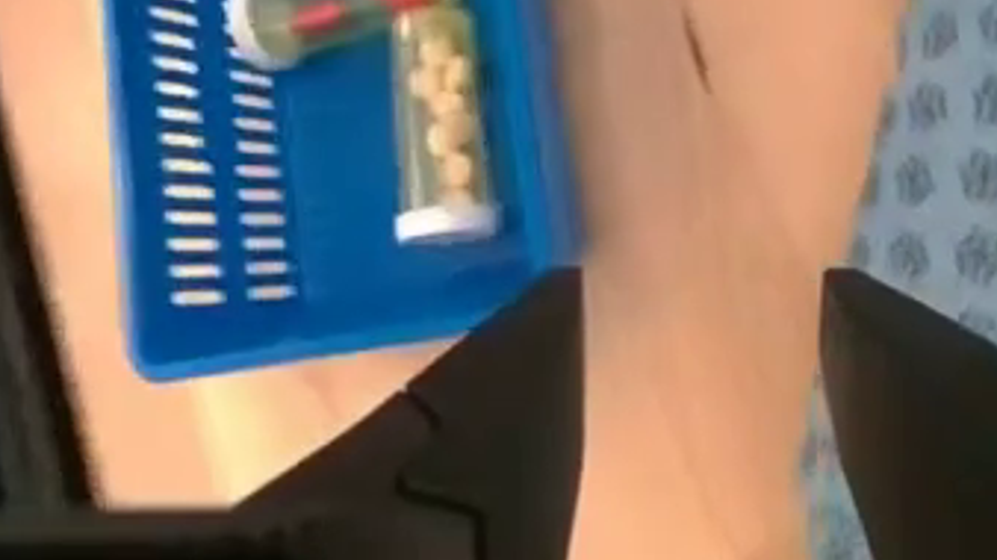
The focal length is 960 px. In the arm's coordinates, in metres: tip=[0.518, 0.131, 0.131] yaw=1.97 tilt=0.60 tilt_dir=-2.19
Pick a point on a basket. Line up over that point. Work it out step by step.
Basket: at (269, 275)
Going straight down, the gripper lands at: (855, 296)
Error right in the picture ≈ -0.159 m
Error up in the picture ≈ 0.005 m
Picture right, in the arm's axes = (cos(yaw), sin(yaw)) = (cos(1.97), sin(1.97)) = (-0.389, 0.921)
Picture up, in the arm's axes = (-sin(yaw), cos(yaw)) = (-0.921, -0.389)
Move = error right × picture right + error up × picture up = -0.159 × (-0.389, 0.921) + 0.005 × (-0.921, -0.389) = (0.057, -0.148) m
New position = tip + move = (0.518, 0.131) + (0.057, -0.148) = (0.575, -0.017) m
Distance to move = √(0.057² + (-0.148)²) = 0.159 m
Lined up to begin with (within 0.02 m)? 0.159 ≥ 0.02, so no
